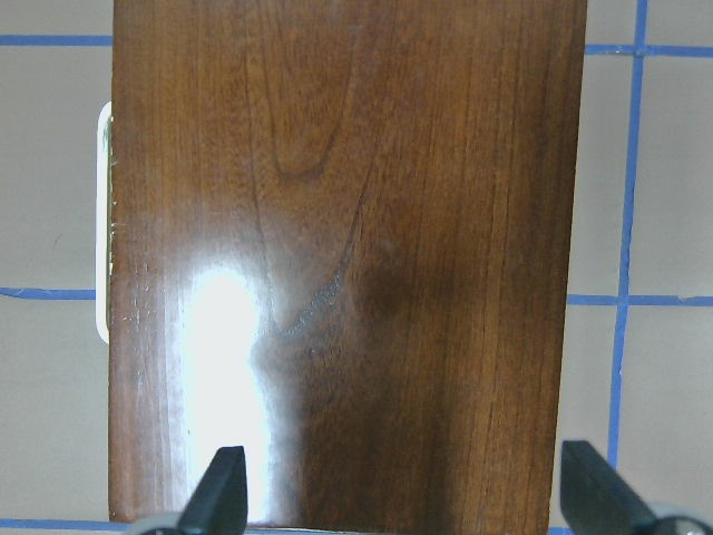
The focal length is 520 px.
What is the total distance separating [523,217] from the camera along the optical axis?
290 mm

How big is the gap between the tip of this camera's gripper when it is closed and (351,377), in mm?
140

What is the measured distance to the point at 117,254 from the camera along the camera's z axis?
292 mm

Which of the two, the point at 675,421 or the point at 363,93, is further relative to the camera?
the point at 675,421

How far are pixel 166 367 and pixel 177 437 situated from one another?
1.66 inches

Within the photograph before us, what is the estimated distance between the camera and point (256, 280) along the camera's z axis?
11.57 inches

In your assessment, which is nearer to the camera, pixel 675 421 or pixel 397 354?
pixel 397 354

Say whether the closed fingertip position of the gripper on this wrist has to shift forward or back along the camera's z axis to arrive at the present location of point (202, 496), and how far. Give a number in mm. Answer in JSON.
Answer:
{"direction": "back", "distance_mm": 42}

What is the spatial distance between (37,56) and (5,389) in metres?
0.325

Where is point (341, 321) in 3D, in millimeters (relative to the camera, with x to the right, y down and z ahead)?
(-10, 30, 296)

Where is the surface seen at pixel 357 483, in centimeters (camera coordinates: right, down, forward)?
(-0.1, 12.6, 30.4)

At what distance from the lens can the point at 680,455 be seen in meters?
0.525

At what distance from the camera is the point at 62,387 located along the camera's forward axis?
1.674ft

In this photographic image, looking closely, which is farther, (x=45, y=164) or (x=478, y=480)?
(x=45, y=164)

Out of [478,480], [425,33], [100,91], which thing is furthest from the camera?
[100,91]

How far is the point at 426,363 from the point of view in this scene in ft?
0.979

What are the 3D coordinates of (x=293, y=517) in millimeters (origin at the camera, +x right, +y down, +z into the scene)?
(-39, 147, 306)

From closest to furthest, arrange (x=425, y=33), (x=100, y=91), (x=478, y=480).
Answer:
1. (x=425, y=33)
2. (x=478, y=480)
3. (x=100, y=91)

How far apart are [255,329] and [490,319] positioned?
13.5cm

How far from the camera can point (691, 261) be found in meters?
0.510

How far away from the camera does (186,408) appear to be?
0.983ft

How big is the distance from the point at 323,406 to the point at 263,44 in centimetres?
20.7

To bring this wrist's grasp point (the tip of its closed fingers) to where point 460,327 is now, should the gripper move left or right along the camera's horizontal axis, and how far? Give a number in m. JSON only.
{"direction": "right", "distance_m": 0.046}

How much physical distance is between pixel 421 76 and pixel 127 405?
251mm

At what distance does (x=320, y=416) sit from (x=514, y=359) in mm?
117

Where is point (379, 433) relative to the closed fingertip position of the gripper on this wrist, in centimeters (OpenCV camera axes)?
(-0.1, 3.8, 14.2)

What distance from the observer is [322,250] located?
11.53 inches
